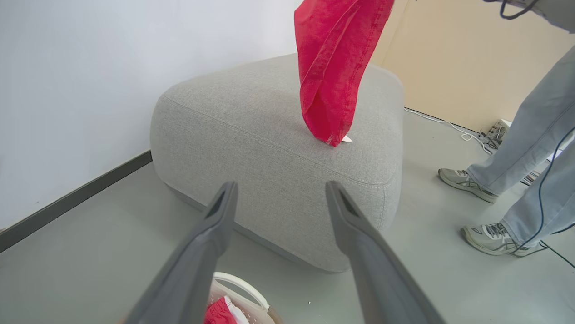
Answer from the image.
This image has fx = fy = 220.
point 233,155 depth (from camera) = 0.416 m
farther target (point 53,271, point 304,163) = Point 53,271
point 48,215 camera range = 0.512 m
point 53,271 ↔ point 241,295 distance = 0.424 m
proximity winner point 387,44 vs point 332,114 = Point 332,114
